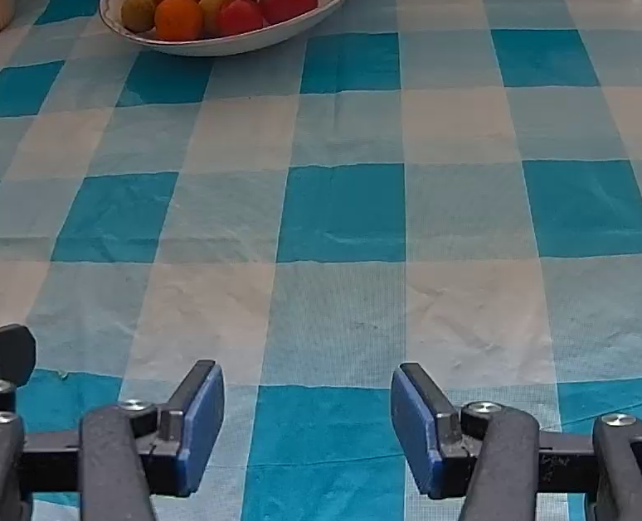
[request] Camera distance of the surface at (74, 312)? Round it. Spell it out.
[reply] twenty-six centimetres
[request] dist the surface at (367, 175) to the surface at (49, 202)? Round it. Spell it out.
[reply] seventeen centimetres
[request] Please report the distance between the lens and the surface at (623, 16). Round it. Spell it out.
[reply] thirty-five centimetres
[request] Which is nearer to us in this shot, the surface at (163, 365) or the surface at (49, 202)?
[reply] the surface at (163, 365)
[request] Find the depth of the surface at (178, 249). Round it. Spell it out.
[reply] twenty-eight centimetres
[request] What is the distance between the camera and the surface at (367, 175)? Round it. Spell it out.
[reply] twenty-nine centimetres
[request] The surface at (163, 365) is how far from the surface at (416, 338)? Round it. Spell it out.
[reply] ten centimetres
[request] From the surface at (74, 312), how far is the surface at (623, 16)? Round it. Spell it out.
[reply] thirty-seven centimetres
